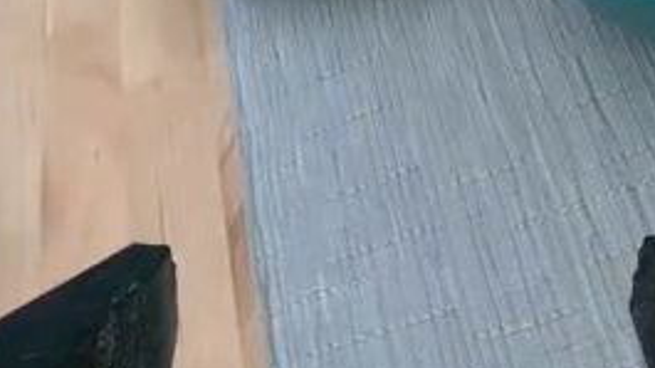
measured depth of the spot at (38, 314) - 80 millimeters
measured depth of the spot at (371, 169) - 304 millimeters
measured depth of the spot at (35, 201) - 368 millimeters
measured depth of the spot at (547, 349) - 255 millimeters
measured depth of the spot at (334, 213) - 303 millimeters
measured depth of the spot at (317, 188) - 311 millimeters
